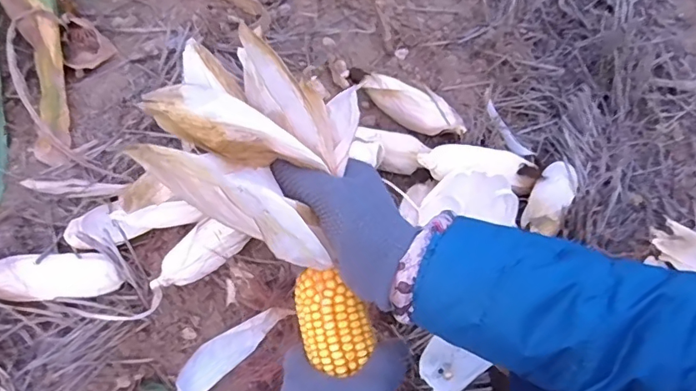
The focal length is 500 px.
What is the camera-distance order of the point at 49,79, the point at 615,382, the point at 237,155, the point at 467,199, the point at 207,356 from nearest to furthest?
the point at 615,382, the point at 237,155, the point at 207,356, the point at 467,199, the point at 49,79

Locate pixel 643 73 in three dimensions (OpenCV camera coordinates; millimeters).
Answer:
(544, -223, 941)

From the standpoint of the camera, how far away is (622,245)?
2.536 feet

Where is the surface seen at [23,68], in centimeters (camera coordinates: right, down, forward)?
(-62.1, -24.2, 98.0)

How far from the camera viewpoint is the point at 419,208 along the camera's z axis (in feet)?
2.560

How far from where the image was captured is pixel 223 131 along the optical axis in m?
0.314

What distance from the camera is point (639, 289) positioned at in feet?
0.903

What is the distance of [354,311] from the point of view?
35.5 cm

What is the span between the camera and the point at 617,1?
1.122 metres

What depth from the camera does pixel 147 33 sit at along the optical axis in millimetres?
1029

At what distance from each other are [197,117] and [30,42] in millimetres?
910

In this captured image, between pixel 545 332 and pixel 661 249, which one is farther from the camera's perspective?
pixel 661 249

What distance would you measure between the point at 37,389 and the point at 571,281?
716 millimetres

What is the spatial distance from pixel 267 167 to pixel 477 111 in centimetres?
70.3

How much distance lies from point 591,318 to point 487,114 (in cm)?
71.4

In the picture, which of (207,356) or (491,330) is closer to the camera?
(491,330)

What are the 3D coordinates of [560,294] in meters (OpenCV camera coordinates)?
(0.121, 0.057, 0.284)

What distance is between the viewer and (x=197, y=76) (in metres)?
0.343

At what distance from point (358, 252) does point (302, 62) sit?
0.747 metres

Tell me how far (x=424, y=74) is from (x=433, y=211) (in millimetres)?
366

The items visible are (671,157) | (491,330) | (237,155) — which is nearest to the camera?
(491,330)

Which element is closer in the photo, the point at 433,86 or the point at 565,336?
the point at 565,336

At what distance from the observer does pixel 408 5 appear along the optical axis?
1.127m
